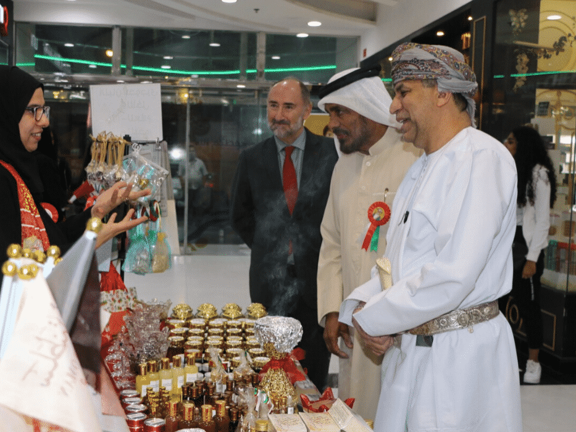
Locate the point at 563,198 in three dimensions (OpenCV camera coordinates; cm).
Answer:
(235, -15, 517)

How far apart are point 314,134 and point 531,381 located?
2752 mm

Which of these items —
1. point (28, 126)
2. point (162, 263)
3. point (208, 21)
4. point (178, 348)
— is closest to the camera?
point (28, 126)

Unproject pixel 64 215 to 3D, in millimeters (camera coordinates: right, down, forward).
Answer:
(-1484, -6, 3827)

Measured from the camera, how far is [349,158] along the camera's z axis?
2.77 m

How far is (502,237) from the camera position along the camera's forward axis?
71.8 inches

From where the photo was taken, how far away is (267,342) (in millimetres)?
1841

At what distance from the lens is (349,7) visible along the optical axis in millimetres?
9411

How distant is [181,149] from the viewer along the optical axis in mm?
9948

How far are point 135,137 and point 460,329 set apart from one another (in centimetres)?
172

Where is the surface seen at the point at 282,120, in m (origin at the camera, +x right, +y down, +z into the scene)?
(-0.03, -0.51, 3.12)

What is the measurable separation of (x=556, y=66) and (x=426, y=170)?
4.02m

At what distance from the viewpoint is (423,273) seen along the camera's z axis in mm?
1692

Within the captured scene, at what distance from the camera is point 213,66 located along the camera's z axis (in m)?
10.1

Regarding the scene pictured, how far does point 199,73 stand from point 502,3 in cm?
559

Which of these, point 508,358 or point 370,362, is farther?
point 370,362

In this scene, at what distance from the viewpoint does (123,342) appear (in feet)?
6.61

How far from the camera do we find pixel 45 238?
5.49 feet

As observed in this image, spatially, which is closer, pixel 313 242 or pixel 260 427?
pixel 260 427

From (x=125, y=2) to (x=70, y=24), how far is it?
3.46 ft

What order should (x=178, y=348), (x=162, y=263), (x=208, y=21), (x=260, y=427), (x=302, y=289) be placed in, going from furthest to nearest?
(x=208, y=21)
(x=302, y=289)
(x=162, y=263)
(x=178, y=348)
(x=260, y=427)

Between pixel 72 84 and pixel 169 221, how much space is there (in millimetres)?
7102

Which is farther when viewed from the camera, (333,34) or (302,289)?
(333,34)
